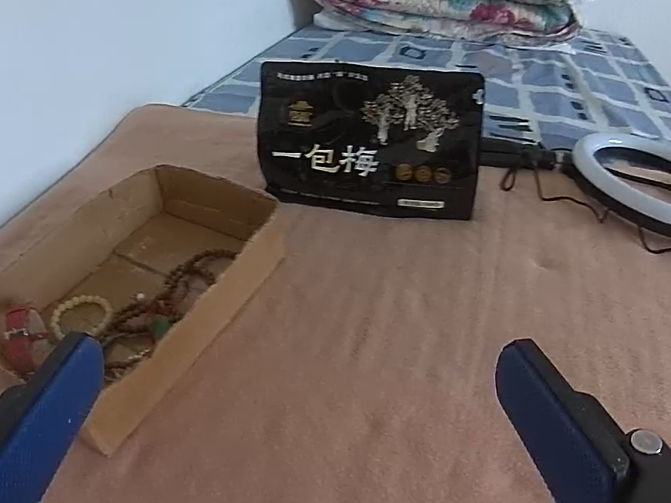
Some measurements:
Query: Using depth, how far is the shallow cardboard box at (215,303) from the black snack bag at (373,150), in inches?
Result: Around 9.3 inches.
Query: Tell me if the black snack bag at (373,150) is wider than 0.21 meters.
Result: No.
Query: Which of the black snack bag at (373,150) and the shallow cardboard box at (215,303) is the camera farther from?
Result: The black snack bag is more distant.
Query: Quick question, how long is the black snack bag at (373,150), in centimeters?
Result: 23.6 centimeters or so.
